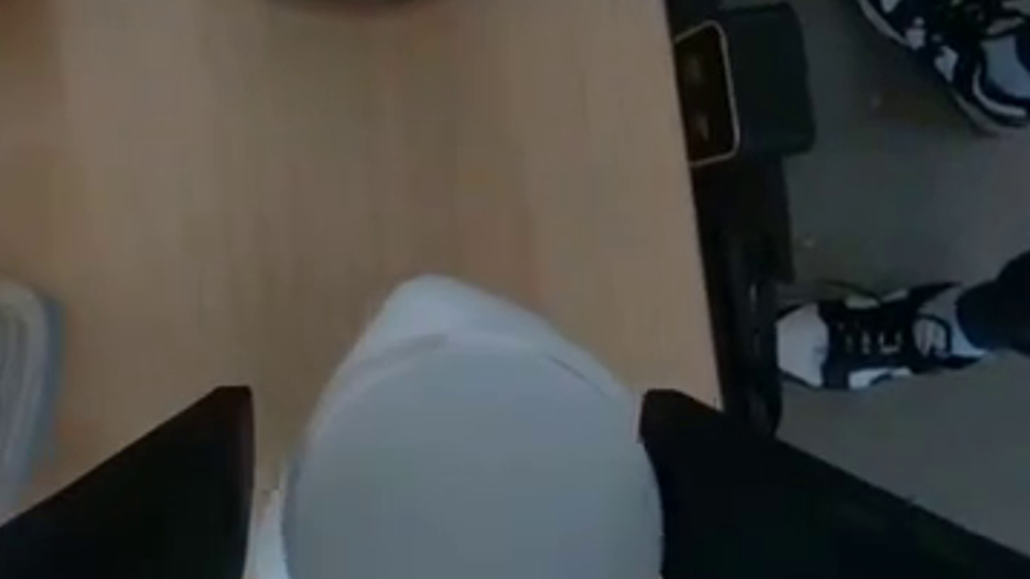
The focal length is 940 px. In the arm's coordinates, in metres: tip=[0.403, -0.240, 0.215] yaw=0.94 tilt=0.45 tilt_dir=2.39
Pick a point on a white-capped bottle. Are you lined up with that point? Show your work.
White-capped bottle: pixel (476, 508)
Spot straight below the gripper: (463, 442)
Offset right in the picture: about -0.001 m
Offset up in the picture: about -0.005 m
Picture right, in the arm's axes = (cos(yaw), sin(yaw)) = (cos(0.94), sin(0.94)) = (0.590, 0.808)
Picture up, in the arm's axes = (-sin(yaw), cos(yaw)) = (-0.808, 0.590)
Move = offset right * picture right + offset up * picture up = -0.001 * (0.590, 0.808) + (-0.005) * (-0.808, 0.590) = (0.003, -0.004) m
Target = tip + move = (0.403, -0.240) + (0.003, -0.004) = (0.406, -0.244) m
Length of the move = sqrt(0.003^2 + (-0.004)^2) = 0.005 m
Lined up (within 0.02 m)? 0.005 < 0.02, so yes
